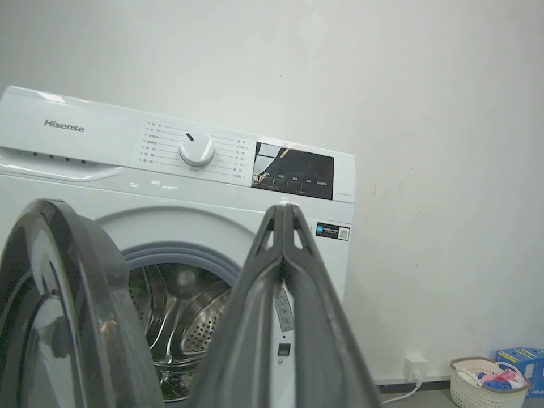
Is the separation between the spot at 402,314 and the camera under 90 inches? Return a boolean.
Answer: True
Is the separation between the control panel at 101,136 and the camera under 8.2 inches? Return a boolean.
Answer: False
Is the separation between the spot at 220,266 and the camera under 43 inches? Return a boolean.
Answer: True
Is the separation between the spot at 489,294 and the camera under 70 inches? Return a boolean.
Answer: True
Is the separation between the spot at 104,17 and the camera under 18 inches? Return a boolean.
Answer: False
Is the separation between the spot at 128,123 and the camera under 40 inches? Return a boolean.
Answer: True
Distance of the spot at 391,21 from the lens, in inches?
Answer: ~42.8 inches.
